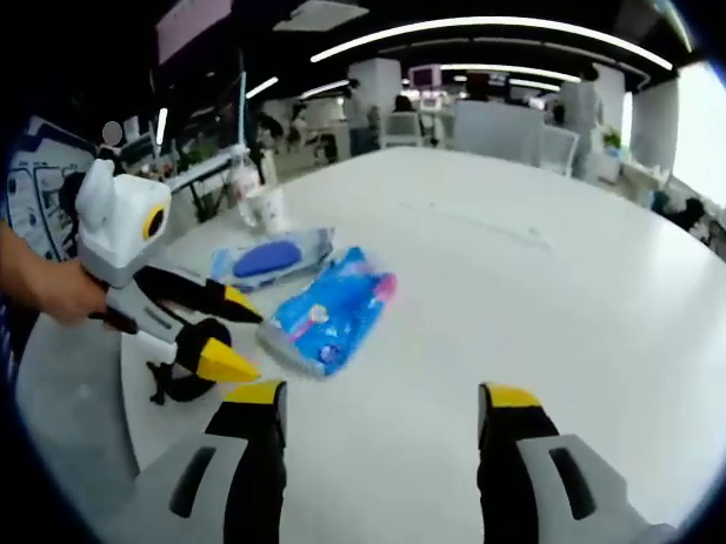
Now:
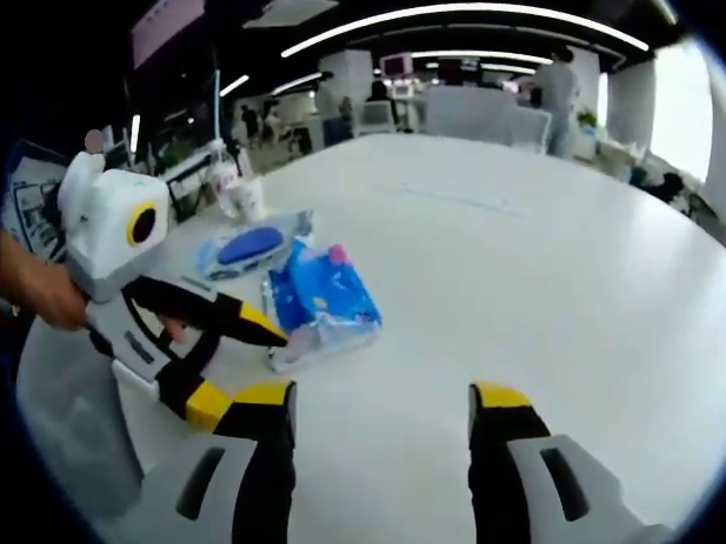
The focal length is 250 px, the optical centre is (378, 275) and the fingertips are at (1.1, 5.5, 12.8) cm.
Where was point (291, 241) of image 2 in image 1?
[310, 260]
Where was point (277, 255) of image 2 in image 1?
[294, 273]
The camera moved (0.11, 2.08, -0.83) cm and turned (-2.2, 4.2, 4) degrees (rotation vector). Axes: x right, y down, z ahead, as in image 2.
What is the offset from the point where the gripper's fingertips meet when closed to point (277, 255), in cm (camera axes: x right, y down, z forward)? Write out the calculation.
In image 1: (294, 273)
Lens distortion: too large to triangulate
Depth ≈ 31.8 cm
Right of the camera ≈ -13.7 cm
Down from the camera ≈ -2.7 cm
Offset = (right, down, depth) - fingertips = (-13.7, -2.7, 31.8) - (1.1, 5.5, 12.8) = (-14.8, -8.2, 19.0) cm
Between the fingers? no
